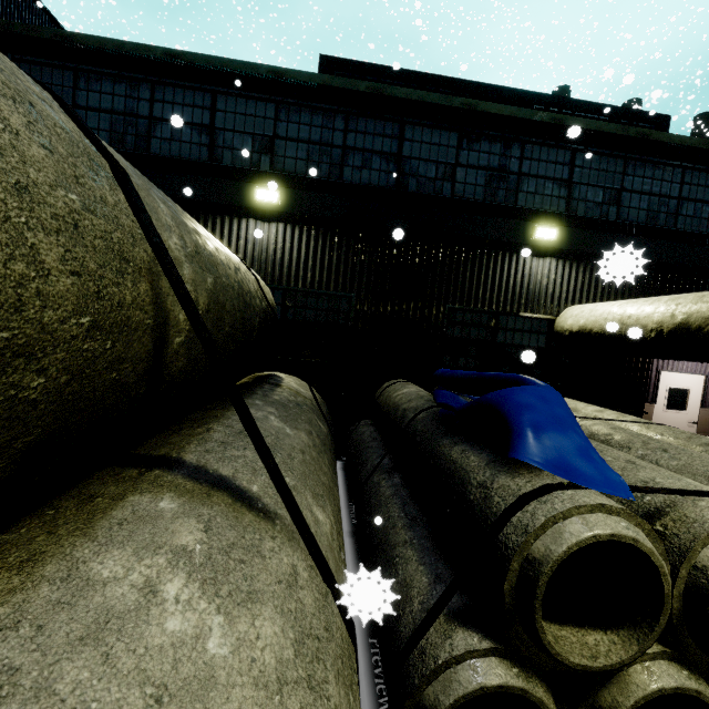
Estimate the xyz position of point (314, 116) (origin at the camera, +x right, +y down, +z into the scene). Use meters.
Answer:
(-0.84, -4.94, 7.36)

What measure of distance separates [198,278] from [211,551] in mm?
1516

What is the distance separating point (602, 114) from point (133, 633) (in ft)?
49.6

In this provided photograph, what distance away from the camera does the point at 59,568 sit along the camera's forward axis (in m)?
1.01

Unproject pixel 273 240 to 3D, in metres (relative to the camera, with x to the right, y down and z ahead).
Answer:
(-1.68, -2.34, 7.31)

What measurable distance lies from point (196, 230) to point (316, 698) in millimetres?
2604

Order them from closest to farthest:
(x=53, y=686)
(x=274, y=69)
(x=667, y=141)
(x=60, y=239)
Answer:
(x=53, y=686) < (x=60, y=239) < (x=274, y=69) < (x=667, y=141)

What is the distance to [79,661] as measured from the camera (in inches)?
31.1

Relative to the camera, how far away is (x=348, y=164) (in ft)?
24.6

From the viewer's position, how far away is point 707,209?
8.26 meters

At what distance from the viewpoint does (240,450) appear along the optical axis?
2.21 m

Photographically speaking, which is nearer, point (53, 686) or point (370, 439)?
point (53, 686)

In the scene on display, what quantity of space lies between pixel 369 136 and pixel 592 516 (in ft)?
25.7

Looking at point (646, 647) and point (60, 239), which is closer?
point (60, 239)

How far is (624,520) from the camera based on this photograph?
2113mm

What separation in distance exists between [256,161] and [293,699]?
8.24m

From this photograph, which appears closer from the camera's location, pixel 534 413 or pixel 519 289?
pixel 534 413

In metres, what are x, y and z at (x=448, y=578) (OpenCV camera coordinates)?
(0.71, 1.70, 2.69)

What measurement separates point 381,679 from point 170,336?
3.09m

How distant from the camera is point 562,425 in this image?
9.29 ft

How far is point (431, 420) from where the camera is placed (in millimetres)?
4336

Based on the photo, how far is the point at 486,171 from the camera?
7.75 m

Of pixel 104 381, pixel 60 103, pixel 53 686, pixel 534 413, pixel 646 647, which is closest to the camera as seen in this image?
pixel 53 686
